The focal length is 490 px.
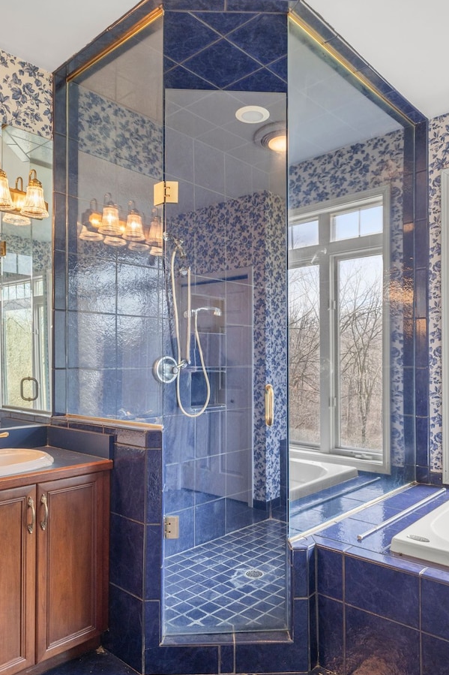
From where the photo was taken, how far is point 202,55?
219 centimetres

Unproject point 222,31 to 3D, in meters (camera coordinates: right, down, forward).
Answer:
(-0.01, -1.33, 2.13)

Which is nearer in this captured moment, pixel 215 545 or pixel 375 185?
pixel 215 545

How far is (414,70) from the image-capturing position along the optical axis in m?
2.62

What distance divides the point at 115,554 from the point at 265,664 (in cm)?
77

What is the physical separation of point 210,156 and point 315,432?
1.43 meters

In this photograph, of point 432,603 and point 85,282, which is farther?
point 85,282

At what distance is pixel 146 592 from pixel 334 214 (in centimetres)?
197

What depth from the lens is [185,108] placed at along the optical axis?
219 centimetres

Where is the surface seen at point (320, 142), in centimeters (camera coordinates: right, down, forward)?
(47, -95, 238)

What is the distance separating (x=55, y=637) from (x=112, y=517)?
0.49 m

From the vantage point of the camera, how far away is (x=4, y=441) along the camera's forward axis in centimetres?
241

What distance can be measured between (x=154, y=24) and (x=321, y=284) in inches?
54.7

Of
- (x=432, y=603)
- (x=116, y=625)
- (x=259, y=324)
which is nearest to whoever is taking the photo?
(x=432, y=603)

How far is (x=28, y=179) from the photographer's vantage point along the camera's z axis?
252 cm

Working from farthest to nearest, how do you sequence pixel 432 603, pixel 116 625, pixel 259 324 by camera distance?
pixel 259 324, pixel 116 625, pixel 432 603

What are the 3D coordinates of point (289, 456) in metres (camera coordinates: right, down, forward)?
(0.29, 0.53, 2.18)

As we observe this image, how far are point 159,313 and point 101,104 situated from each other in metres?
1.14

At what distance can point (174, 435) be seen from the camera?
2244mm

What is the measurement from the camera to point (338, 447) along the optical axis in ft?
8.19

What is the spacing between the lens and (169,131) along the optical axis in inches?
85.1

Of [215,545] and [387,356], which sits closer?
[215,545]

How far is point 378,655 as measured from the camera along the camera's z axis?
1839 millimetres
